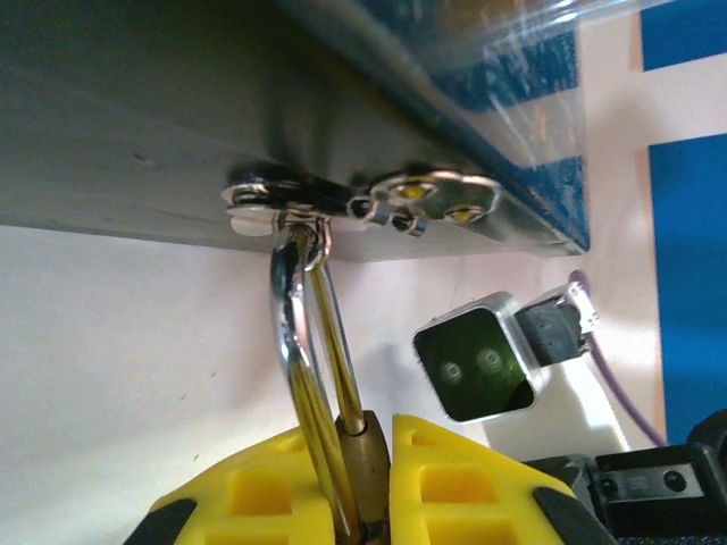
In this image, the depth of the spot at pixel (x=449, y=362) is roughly 18 cm.
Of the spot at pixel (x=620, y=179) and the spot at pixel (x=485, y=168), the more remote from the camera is the spot at pixel (x=620, y=179).
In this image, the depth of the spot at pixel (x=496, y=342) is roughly 16 cm.
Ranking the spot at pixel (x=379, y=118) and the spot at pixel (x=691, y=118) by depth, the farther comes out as the spot at pixel (x=691, y=118).
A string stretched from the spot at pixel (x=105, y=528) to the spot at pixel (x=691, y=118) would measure 73 cm.
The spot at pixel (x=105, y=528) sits 9 cm from the camera.
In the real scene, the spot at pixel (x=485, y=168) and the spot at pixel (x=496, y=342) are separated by 12 cm, point to point.
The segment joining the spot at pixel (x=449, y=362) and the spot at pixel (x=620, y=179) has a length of 56 cm.
